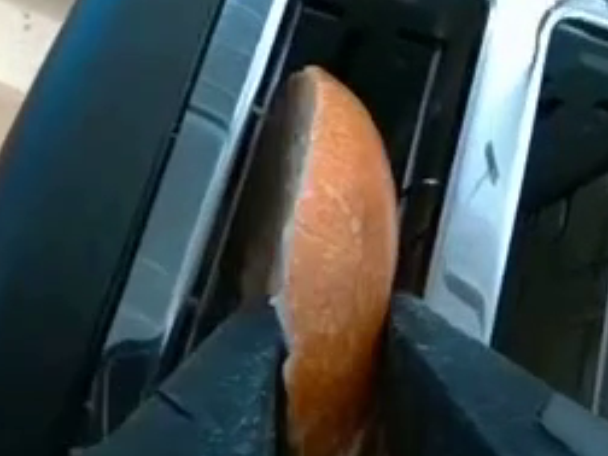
what depth is point [307, 416] at
Answer: I'd estimate 95 mm.
Give the depth of point [271, 32] relative to the camera.
Answer: Approximately 116 mm.
Is it more than 200 mm from the camera to point [464, 136]?
Answer: no
